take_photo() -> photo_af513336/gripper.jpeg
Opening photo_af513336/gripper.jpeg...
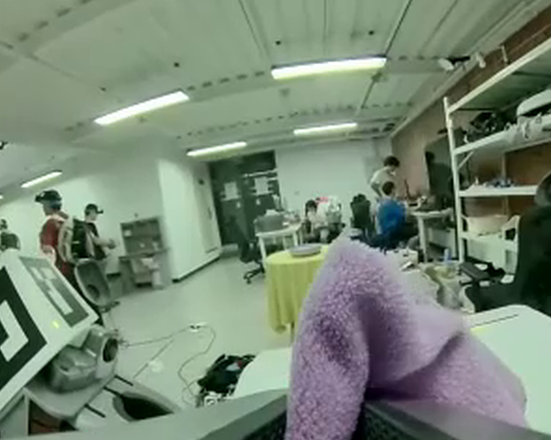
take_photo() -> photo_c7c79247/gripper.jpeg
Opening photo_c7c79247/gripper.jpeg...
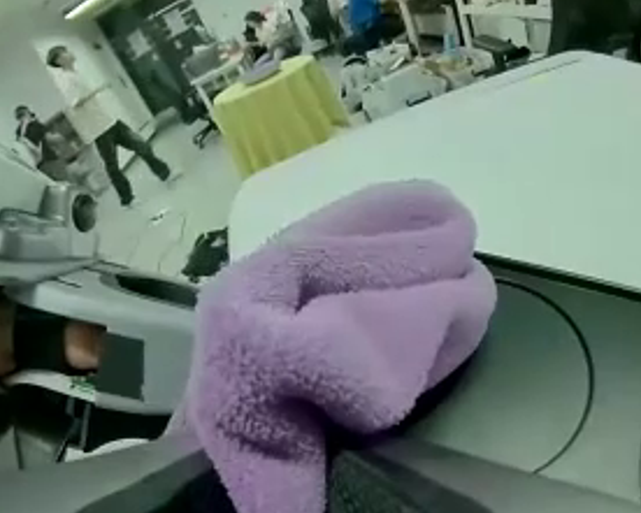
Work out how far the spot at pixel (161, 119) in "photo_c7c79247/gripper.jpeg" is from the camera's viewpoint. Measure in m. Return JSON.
{"result_m": 5.53}
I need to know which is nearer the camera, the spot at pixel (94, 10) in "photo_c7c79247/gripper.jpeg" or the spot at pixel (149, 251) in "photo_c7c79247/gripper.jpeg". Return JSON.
{"result": "spot at pixel (149, 251) in \"photo_c7c79247/gripper.jpeg\""}
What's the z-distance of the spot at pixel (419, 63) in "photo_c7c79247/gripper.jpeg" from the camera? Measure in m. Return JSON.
{"result_m": 2.02}
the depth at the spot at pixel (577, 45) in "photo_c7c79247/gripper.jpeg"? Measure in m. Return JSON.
{"result_m": 0.87}
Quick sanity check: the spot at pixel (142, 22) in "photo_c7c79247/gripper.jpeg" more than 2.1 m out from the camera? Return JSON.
{"result": true}
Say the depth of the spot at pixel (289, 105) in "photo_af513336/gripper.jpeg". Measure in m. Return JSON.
{"result_m": 4.87}
